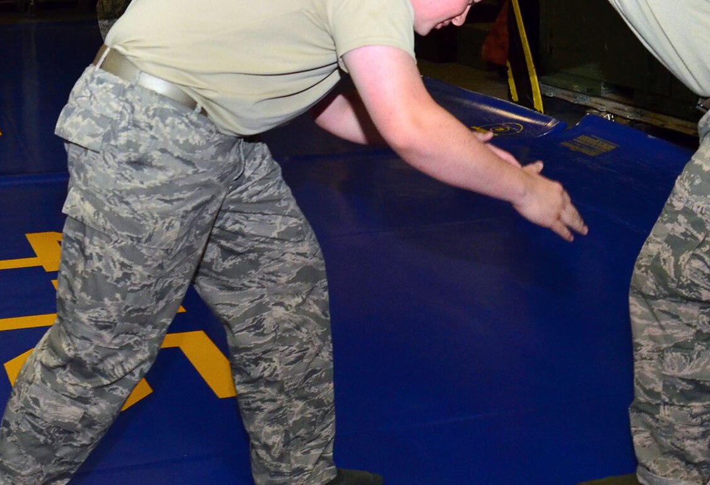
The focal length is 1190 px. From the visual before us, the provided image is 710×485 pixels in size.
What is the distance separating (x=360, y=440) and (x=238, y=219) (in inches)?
38.7

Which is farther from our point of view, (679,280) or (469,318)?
(469,318)

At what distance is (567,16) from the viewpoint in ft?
24.8

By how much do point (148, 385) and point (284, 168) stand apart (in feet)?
8.94

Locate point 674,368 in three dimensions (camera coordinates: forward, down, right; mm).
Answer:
(2820, 290, 737)

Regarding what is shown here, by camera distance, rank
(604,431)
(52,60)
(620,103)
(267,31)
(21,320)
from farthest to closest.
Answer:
(52,60) → (620,103) → (21,320) → (604,431) → (267,31)

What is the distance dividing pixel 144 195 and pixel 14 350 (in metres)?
1.75

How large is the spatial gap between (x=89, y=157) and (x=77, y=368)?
1.41ft

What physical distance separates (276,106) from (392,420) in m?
1.33

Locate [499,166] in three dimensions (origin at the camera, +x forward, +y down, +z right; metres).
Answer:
(2.16, -0.14, 0.26)

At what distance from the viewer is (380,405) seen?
3.51 m

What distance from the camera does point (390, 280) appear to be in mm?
4541

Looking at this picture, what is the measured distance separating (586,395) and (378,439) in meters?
0.69

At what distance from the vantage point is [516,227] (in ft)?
17.0

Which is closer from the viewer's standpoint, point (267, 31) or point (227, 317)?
point (267, 31)

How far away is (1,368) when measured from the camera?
3.70 meters

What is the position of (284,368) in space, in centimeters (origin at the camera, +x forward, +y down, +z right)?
(273, 29, -16)

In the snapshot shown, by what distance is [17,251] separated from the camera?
16.0ft

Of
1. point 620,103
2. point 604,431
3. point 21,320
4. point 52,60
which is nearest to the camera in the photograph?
point 604,431

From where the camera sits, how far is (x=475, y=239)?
5.03m

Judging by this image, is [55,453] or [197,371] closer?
[55,453]

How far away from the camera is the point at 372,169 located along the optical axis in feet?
20.2

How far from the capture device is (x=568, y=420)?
11.3 ft
